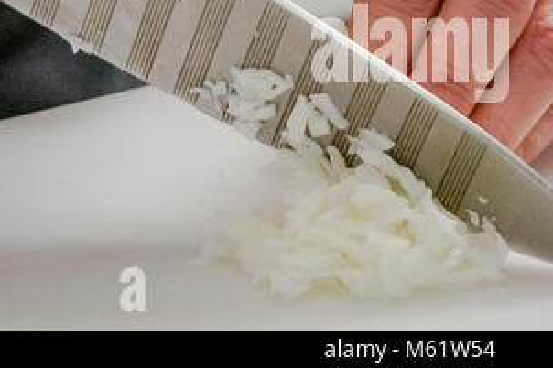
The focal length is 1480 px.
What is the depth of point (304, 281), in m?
0.422
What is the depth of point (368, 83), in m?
0.429
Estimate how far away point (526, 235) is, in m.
0.434
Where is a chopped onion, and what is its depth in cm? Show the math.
Position in the image: (354, 222)
Edges: (229, 218), (504, 259)
Size in the image = √((504 - 229)² + (259 - 218)²) = 278 px
True size ≈ 8.0 cm
Distance = focal length · true size / size in the image = 1480 · 8.0 / 278 = 42.6 cm
